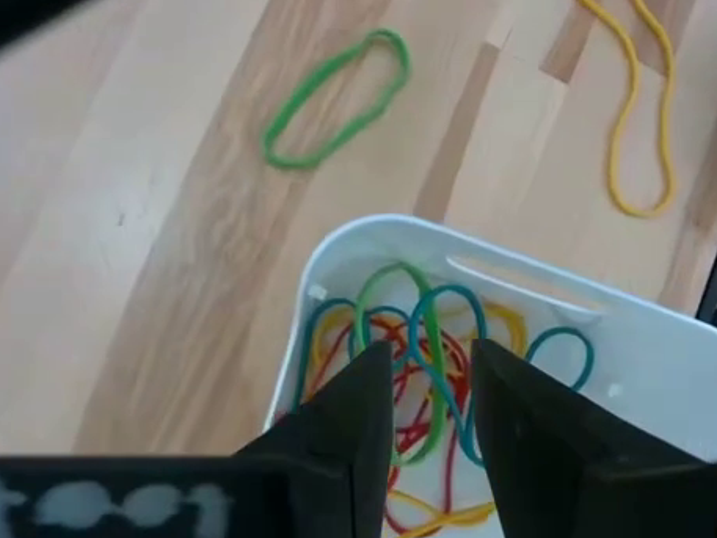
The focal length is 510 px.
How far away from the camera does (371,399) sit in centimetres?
7.7

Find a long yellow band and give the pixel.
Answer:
(634, 83)

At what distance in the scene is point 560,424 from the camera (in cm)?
6.7

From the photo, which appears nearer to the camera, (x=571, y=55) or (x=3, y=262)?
(x=3, y=262)

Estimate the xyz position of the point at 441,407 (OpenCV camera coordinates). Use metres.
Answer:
(0.035, 0.057, 0.208)

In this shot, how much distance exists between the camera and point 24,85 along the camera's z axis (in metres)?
0.204

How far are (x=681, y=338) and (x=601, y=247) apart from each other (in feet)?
0.258

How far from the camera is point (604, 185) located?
0.225m

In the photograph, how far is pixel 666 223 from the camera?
0.227 metres

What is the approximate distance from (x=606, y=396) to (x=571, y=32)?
166 mm

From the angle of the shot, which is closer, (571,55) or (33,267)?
(33,267)

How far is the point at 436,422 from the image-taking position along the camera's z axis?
8.18 inches

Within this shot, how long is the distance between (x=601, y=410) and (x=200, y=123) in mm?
188

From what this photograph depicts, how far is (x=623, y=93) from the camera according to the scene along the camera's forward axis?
0.228 m

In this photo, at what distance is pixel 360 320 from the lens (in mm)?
205

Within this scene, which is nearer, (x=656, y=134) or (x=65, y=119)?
(x=65, y=119)

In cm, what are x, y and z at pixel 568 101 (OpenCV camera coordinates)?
(9.6, -7.6, 22.5)

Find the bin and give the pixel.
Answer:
(672,378)

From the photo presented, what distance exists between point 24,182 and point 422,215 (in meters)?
0.156
